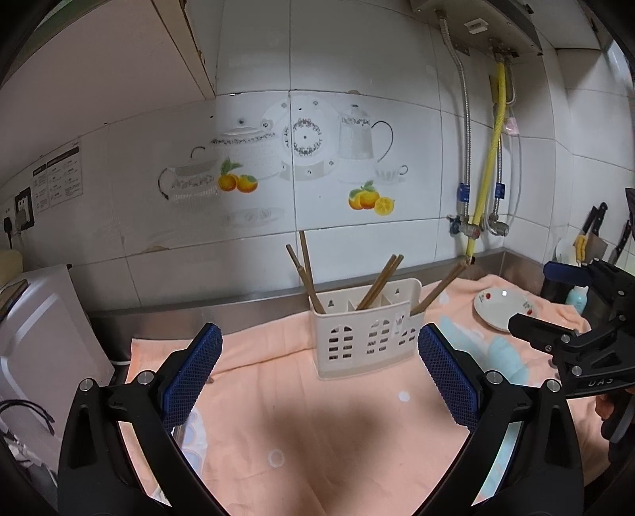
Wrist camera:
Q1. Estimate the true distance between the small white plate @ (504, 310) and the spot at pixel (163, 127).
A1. Looks like 832 mm.

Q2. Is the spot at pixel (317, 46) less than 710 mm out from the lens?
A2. yes

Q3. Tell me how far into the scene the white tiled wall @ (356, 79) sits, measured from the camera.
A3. Roughly 357 mm.

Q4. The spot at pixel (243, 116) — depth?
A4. 334 mm.

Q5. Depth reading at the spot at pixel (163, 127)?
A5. It's 297 mm away.

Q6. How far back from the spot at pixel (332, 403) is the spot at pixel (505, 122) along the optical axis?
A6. The gap is 118 mm.

